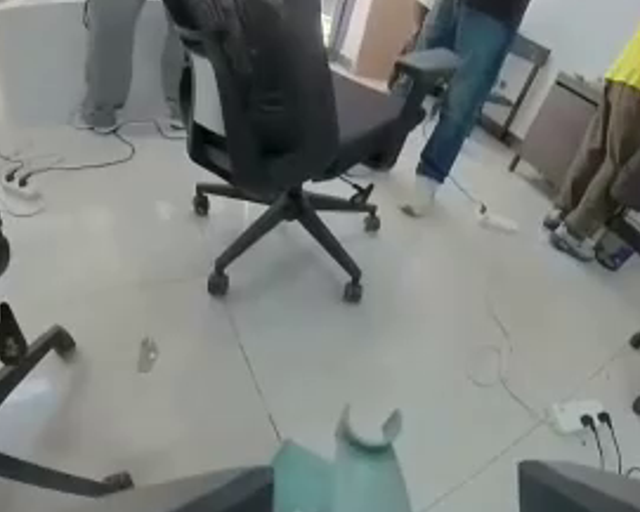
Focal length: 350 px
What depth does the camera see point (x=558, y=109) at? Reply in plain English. About 2.50 metres.
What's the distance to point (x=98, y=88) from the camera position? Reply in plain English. Depth: 2.06 metres.
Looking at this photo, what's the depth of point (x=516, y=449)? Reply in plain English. The depth is 1.03 metres.
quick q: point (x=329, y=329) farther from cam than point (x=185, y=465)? yes
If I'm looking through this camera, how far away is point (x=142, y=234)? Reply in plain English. Somewhere near 1.58 metres.
